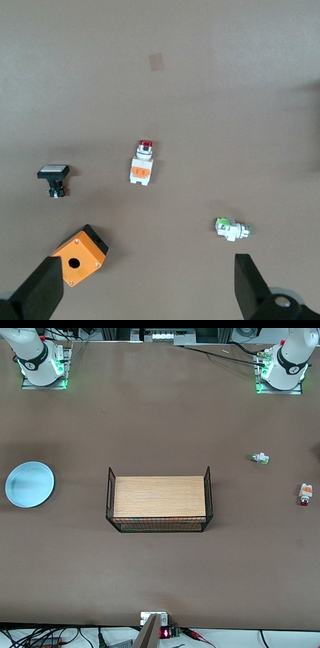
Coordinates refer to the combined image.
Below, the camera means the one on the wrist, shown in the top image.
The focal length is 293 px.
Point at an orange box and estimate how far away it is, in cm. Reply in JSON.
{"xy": [80, 255], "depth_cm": 53.5}
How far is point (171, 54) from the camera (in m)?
0.519
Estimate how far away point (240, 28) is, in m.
0.508
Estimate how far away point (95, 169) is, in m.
0.566
